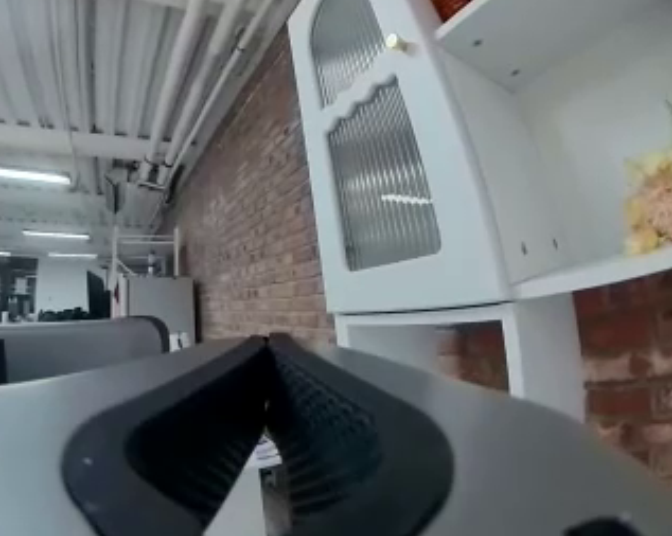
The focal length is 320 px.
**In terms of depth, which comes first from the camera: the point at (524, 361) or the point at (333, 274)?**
the point at (524, 361)

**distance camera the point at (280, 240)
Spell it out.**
one hundred thirty-two centimetres

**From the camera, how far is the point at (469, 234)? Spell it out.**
thirty-four centimetres

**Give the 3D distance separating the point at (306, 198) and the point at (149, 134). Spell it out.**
two hundred thirty-two centimetres

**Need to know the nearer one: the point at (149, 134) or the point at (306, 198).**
the point at (306, 198)

